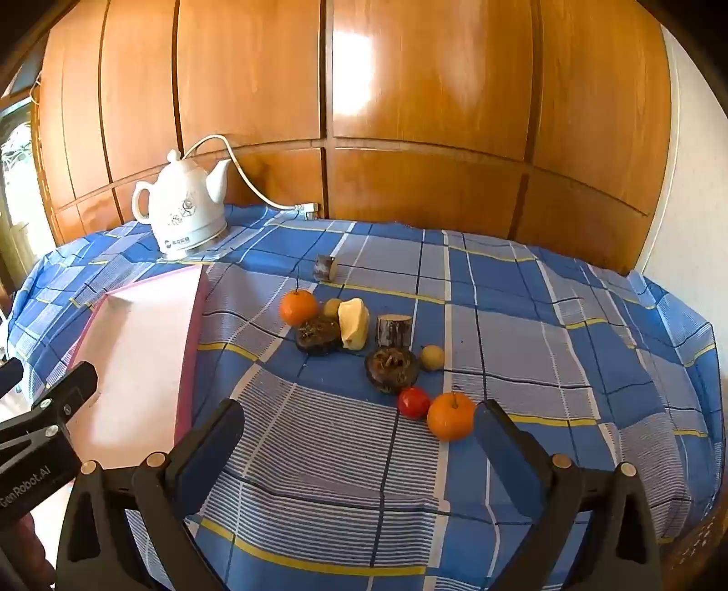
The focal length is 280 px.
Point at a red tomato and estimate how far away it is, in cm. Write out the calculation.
Pixel: (413, 403)
Edges: (408, 418), (418, 387)
Apparent span = sqrt((418 - 408)**2 + (418 - 387)**2) = 33 px
Actual span ~ 2.6 cm
Distance from the camera = focal length * actual span / apparent span = 280 * 2.6 / 33 = 22.1 cm
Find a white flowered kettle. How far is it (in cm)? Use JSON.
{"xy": [185, 216], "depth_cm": 38.9}
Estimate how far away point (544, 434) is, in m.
0.192
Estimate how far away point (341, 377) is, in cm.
25.1
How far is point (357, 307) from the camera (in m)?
0.270
